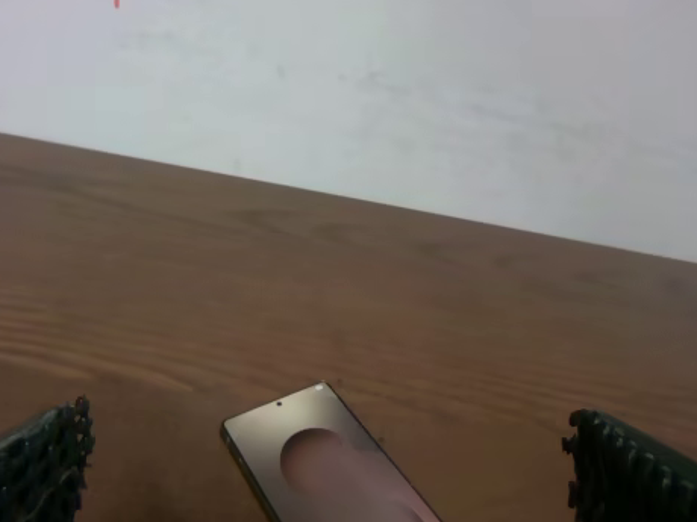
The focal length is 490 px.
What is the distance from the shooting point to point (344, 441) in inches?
11.39

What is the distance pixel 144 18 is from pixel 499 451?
52.1 centimetres

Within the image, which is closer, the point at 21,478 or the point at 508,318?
the point at 21,478

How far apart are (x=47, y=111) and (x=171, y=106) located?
0.454 ft

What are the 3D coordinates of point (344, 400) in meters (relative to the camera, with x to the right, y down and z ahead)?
(-0.003, 0.094, 0.331)

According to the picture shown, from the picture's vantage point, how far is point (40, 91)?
0.533 metres

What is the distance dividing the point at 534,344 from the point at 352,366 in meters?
0.183

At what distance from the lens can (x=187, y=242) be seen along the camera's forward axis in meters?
0.451

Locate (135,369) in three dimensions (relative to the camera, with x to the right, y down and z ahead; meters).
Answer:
(-0.136, 0.070, 0.310)

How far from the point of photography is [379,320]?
41.9cm

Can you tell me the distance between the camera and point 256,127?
0.575m

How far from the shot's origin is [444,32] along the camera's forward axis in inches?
21.27

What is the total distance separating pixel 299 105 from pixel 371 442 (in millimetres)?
403

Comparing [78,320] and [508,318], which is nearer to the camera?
[78,320]

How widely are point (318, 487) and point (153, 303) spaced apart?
0.627 ft

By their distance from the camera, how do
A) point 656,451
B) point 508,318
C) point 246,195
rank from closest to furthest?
point 656,451 → point 508,318 → point 246,195

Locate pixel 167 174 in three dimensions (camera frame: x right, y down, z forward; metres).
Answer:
(-0.208, -0.099, 0.562)

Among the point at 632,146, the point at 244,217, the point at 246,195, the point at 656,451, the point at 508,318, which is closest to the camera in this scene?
the point at 656,451

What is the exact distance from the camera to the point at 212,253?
1.462ft

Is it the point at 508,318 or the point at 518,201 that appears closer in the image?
the point at 508,318

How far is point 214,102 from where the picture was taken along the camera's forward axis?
55.6 centimetres

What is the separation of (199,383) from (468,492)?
0.179 meters

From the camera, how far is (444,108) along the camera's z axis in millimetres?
583
